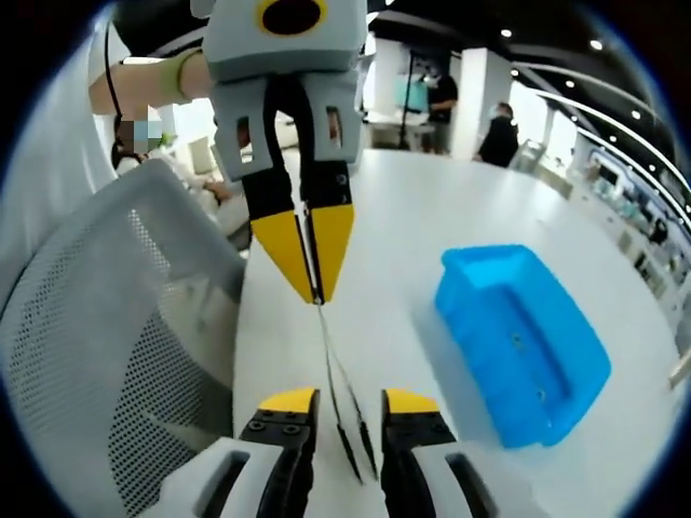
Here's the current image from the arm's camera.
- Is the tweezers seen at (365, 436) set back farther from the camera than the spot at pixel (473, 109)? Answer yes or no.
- no
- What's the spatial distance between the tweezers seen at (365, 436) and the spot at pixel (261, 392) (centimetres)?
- 7.9 centimetres
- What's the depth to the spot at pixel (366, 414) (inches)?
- 5.3 inches
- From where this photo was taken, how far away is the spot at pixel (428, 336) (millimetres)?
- 181 millimetres
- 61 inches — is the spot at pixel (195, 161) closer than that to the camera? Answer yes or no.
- no
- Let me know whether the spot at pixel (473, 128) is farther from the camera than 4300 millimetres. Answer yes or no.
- no
